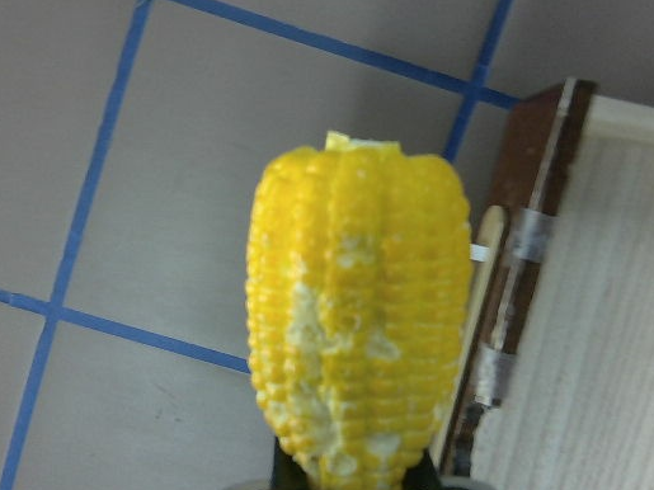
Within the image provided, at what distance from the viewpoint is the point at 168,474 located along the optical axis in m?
0.443

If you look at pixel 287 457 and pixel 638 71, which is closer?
pixel 287 457

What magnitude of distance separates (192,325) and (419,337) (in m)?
0.333

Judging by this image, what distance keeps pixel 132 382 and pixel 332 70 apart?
272mm

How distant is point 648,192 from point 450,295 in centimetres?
37.3

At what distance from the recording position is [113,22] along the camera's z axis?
0.406m

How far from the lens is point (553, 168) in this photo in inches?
9.71

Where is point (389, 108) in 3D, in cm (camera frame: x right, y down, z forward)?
(4.5, -9.8, 42.7)

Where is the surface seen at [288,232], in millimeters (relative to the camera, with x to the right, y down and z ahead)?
(-8, -2, 120)

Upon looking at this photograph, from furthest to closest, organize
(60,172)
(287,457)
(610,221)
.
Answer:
(610,221) → (60,172) → (287,457)

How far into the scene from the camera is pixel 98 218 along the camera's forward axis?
1.376ft

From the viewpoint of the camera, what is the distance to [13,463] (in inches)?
17.10

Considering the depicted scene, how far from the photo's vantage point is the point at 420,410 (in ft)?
0.417

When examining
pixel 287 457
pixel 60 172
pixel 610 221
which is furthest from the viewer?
pixel 610 221

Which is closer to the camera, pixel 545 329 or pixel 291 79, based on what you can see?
pixel 291 79

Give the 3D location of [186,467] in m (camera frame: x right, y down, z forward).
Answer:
(-0.107, 0.169, 0.443)

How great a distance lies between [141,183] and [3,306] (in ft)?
0.449

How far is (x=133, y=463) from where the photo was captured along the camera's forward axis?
0.440m

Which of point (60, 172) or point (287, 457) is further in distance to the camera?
point (60, 172)

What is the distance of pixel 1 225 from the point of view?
415 millimetres

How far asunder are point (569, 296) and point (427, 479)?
1.167 ft

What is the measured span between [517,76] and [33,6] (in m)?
0.346

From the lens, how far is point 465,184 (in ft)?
1.435
